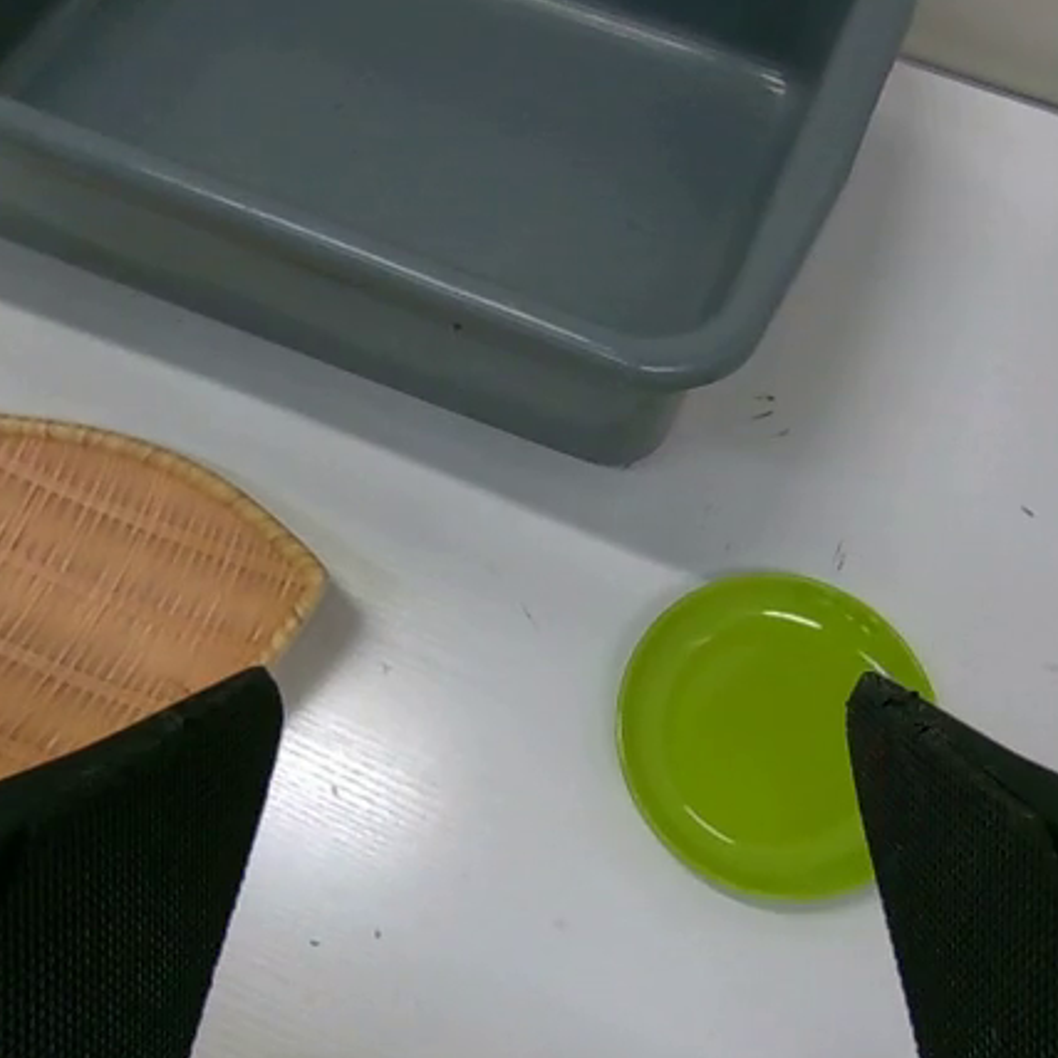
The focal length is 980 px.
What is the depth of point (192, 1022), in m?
0.119
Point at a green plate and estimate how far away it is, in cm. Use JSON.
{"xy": [739, 677], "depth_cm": 45.8}
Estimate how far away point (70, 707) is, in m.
0.425
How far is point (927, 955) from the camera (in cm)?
11.2
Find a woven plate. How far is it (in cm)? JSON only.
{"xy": [40, 583], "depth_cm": 44.8}
